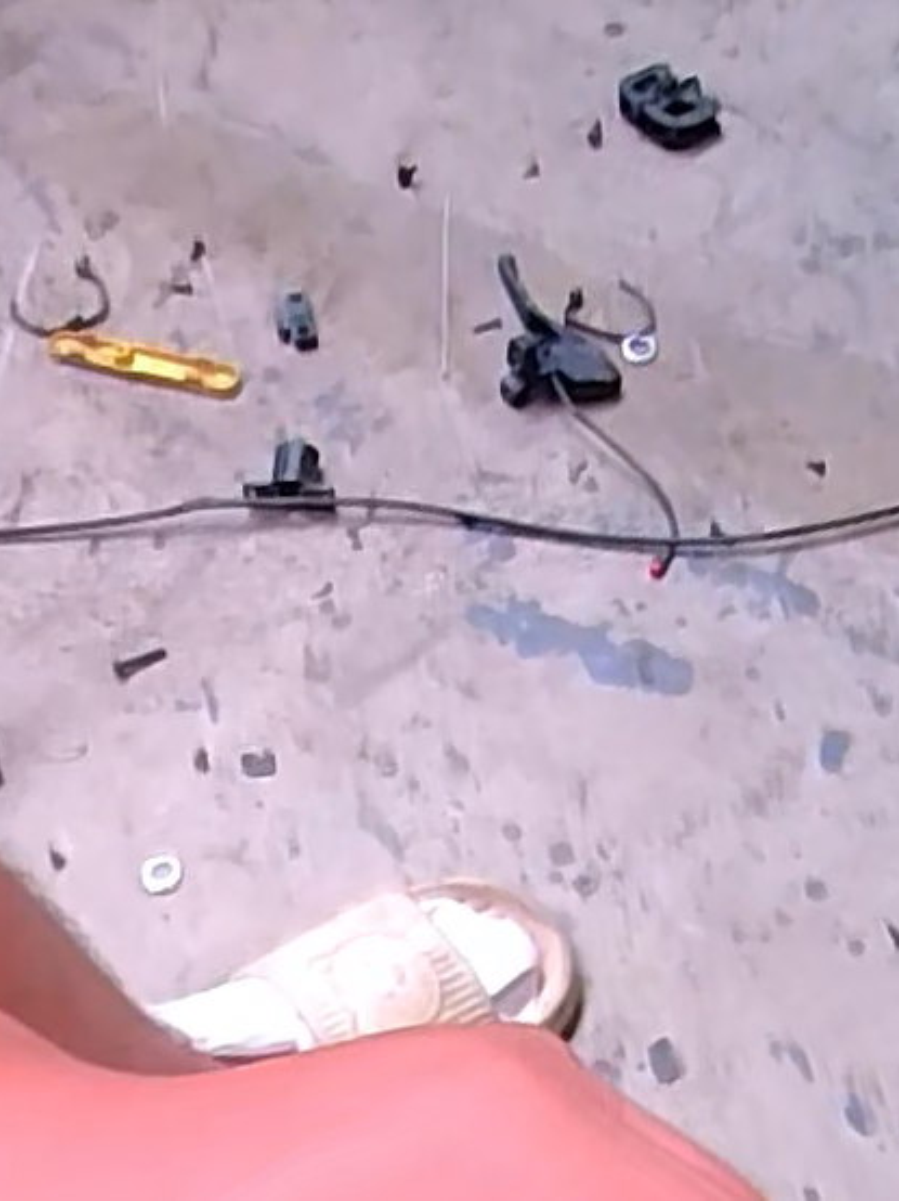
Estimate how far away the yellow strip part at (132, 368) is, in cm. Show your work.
Edge pixels: (47, 341), (242, 385)
Physical size: about 14.1 cm
Size in the image = sqrt((242 - 47)^2 + (385 - 341)^2) = 200 px
Focal length: about 1440 px
Distance = focal length * physical size / size in the image = 1440 * 14.1 / 200 = 101.5 cm
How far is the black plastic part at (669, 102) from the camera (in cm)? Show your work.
Edge pixels: (618, 107), (720, 107)
Physical size: about 8.1 cm
Size in the image = 720 - 618 = 102 px
Distance = focal length * physical size / size in the image = 1440 * 8.1 / 102 = 114.4 cm
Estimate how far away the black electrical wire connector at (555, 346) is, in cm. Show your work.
Edge pixels: (513, 256), (513, 408)
Physical size: about 10.7 cm
Size in the image = 408 - 256 = 152 px
Distance = focal length * physical size / size in the image = 1440 * 10.7 / 152 = 101.4 cm
